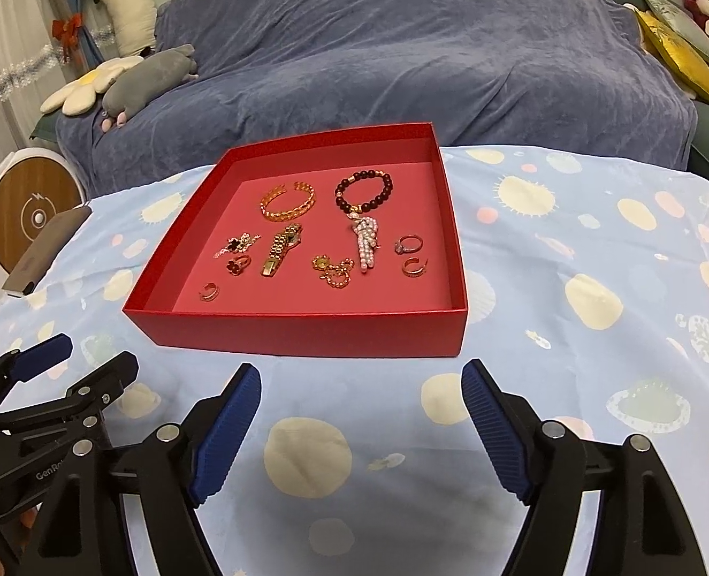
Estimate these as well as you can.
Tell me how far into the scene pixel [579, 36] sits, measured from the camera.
Roughly 67.0 centimetres
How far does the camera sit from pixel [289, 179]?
Roughly 36.5 centimetres
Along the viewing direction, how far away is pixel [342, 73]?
Roughly 70.2 centimetres
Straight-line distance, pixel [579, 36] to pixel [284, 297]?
Roughly 125.7 centimetres
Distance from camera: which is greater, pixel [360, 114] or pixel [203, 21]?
Pixel [203, 21]
